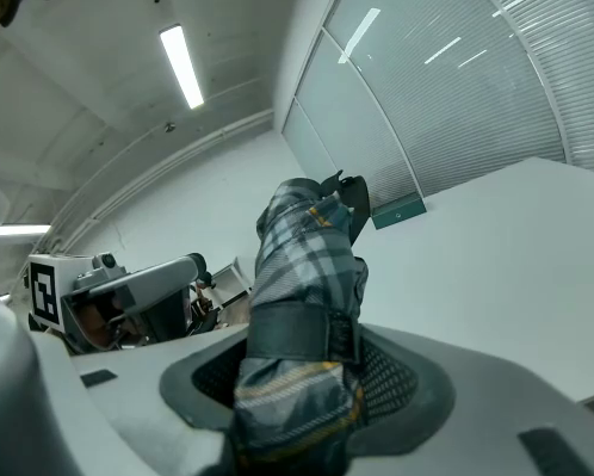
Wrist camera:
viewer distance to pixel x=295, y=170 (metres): 2.94
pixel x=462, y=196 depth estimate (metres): 0.56
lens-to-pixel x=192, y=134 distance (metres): 2.41
